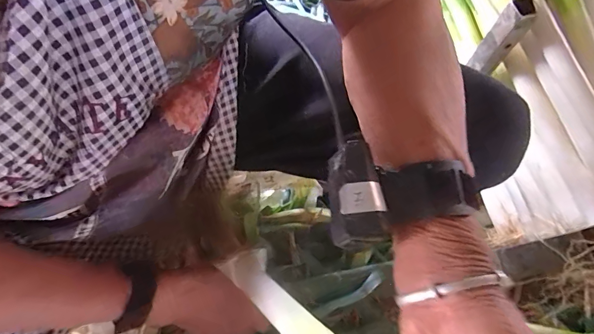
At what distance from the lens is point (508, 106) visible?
0.314m

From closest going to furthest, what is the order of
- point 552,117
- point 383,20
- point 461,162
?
point 461,162
point 383,20
point 552,117

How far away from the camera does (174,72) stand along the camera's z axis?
279 mm

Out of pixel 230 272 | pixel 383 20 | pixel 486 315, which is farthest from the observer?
pixel 230 272

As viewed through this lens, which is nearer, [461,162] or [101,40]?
[101,40]

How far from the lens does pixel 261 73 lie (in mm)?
402

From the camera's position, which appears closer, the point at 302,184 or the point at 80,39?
the point at 80,39

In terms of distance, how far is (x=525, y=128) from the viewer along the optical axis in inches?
12.35

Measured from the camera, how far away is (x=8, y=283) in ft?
0.919

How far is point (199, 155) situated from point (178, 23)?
15.3 centimetres

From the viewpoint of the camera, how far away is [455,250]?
21.9 centimetres

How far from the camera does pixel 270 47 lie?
389 millimetres

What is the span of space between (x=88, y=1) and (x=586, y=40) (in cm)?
44.2

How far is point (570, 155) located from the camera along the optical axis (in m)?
0.407

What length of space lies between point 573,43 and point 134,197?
45.3 centimetres

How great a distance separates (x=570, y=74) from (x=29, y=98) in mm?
455

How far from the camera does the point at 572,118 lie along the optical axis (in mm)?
383

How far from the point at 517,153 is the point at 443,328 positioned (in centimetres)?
18.0

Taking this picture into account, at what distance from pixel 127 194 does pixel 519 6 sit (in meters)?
0.415

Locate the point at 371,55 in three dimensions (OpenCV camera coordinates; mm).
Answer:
(56, -84, 276)

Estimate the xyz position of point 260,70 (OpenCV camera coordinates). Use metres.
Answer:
(-0.040, -0.105, 0.401)

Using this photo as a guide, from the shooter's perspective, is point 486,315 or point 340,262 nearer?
point 486,315

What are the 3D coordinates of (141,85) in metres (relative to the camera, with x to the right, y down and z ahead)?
(-0.107, -0.056, 0.255)
